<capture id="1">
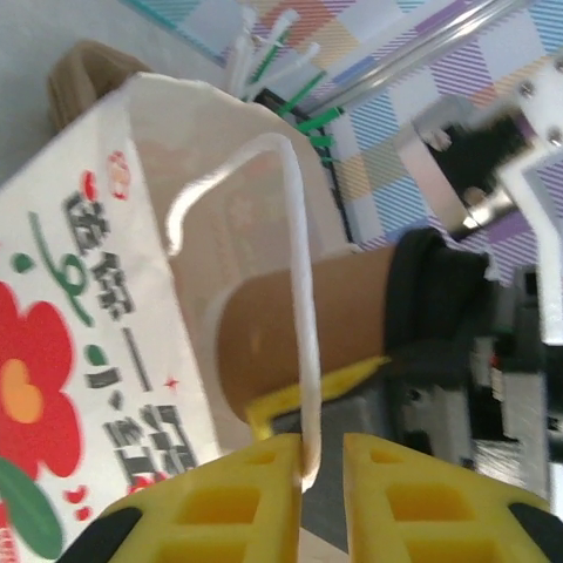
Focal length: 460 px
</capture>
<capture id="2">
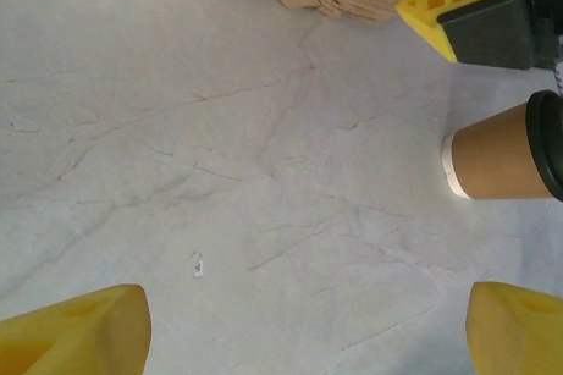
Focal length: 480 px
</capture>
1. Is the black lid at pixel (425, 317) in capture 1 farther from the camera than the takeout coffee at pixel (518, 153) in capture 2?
Nope
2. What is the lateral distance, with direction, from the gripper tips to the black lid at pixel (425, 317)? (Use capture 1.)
Right 1.3 inches
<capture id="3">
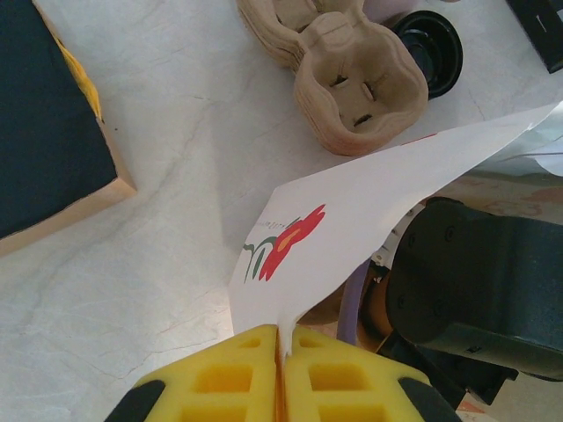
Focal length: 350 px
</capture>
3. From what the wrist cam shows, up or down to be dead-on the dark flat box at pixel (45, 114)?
Up
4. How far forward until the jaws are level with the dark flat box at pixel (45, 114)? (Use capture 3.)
Approximately 9.6 inches
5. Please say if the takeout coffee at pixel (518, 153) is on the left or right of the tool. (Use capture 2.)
Right
